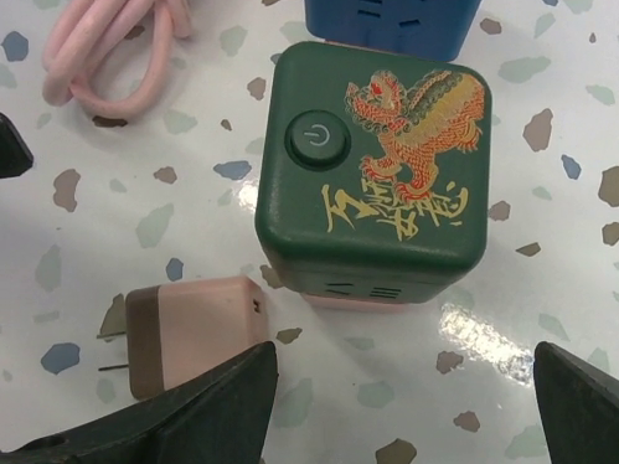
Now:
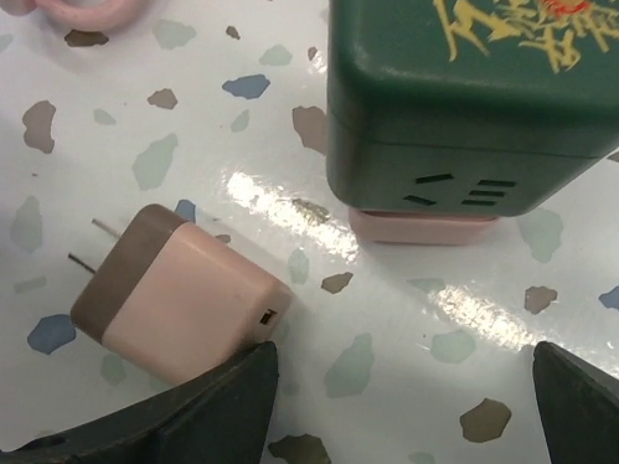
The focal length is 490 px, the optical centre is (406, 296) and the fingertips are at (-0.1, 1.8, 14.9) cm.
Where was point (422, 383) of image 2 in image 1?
[348, 422]
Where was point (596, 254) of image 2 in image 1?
[498, 329]
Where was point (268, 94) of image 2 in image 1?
[249, 177]
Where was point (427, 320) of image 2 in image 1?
[357, 372]
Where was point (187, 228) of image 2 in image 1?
[173, 286]
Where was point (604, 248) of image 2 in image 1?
[505, 324]
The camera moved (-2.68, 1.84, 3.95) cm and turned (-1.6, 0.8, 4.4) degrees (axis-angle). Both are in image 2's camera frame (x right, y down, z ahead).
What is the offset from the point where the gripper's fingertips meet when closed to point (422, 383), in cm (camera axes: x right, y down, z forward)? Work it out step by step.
Same point in image 1: (348, 422)
Lens distortion: small
Corrected for the turn = (348, 422) rotated by (1.6, -0.8, -4.4) degrees = (351, 412)
Disparity in x = 351 - 422 = -71 px
Pixels from centre = 351 - 406 = -55 px
Depth = (focal length * move right - pixels from centre * move ahead) / disparity = (490 * (-2.68) - (-55) * 3.95) / (-71) = (-1313.2 - (-217.25)) / (-71) = -1095.95 / (-71) = 15.4 cm
Right of the camera = (x - centre x) * depth / focal length = (422 - 406) * 15.4 / 490 = 0.5 cm
Down from the camera = (y - centre y) * depth / focal length = (383 - 296) * 15.4 / 490 = 2.7 cm
From the fingertips = (right, down, depth) - fingertips = (0.5, 2.7, 15.4) - (-0.1, 1.8, 14.9) = (0.6, 0.9, 0.5) cm
Between the fingers? yes
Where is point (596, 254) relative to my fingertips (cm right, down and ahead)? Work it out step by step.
Same point in image 1: (498, 329)
Lens distortion: small
Corrected for the turn = (498, 329) rotated by (1.6, -0.8, -4.4) degrees = (493, 308)
Disparity in x = 493 - 596 = -103 px
Pixels from centre = 493 - 406 = 87 px
Depth = (focal length * move right - pixels from centre * move ahead) / disparity = (490 * (-2.68) - 87 * 3.95) / (-103) = (-1313.2 - 343.65) / (-103) = -1656.85 / (-103) = 16.1 cm
Right of the camera = (x - centre x) * depth / focal length = (596 - 406) * 16.1 / 490 = 6.2 cm
Down from the camera = (y - centre y) * depth / focal length = (254 - 296) * 16.1 / 490 = -1.4 cm
From the fingertips = (right, down, depth) - fingertips = (6.2, -1.4, 16.1) - (-0.1, 1.8, 14.9) = (6.3, -3.2, 1.2) cm
Between the fingers? no
